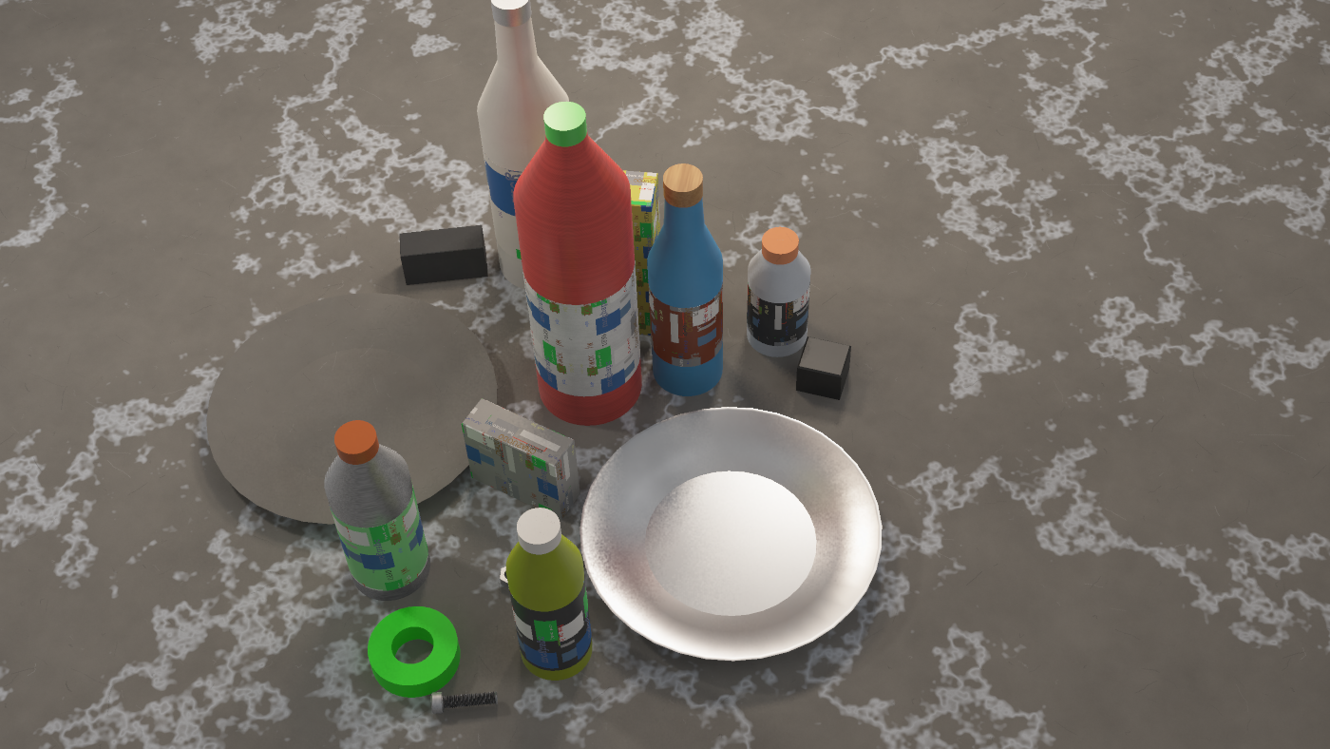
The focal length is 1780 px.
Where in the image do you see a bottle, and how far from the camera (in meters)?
[548, 598], 1.245 meters

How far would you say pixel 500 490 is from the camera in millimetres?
1445

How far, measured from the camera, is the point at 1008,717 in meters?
1.31

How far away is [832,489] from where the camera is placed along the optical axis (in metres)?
1.42

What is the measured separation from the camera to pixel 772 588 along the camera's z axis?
1378mm

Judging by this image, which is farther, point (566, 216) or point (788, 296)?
point (788, 296)

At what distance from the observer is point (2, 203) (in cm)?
166.3

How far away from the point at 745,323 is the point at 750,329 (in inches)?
1.29

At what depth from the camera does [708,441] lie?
1.46 metres

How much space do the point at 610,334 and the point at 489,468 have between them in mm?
147

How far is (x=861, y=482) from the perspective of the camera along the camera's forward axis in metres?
1.41

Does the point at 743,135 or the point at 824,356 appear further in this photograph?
the point at 743,135

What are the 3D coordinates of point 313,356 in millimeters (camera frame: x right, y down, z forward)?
(-303, -15, 1532)

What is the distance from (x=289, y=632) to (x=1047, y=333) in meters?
0.68

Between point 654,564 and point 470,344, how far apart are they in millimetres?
267

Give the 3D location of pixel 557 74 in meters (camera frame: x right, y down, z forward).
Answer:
(-0.106, -0.296, 1.753)

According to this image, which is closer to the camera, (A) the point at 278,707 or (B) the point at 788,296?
(A) the point at 278,707

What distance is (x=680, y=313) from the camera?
4.646ft
